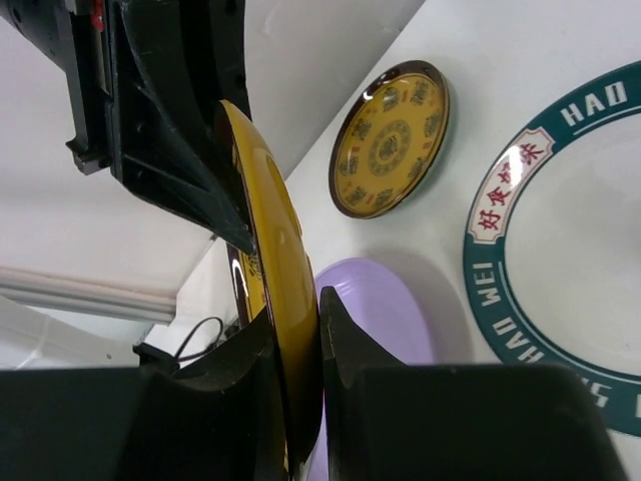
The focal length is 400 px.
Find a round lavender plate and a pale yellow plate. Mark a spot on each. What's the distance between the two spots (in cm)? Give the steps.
Round lavender plate: pixel (379, 303), depth ~ 32.8 cm
Pale yellow plate: pixel (393, 130), depth ~ 36.6 cm
Offset in the image plane ~ 15.5 cm
Depth offset = 36.6 - 32.8 = 3.8 cm
Straight-line distance = sqrt(offset in the image plane**2 + depth offset**2) = sqrt(15.5**2 + 3.8**2) = 16.0 cm
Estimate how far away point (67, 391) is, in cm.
3.2
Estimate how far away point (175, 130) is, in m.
0.17
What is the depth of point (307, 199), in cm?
48.4
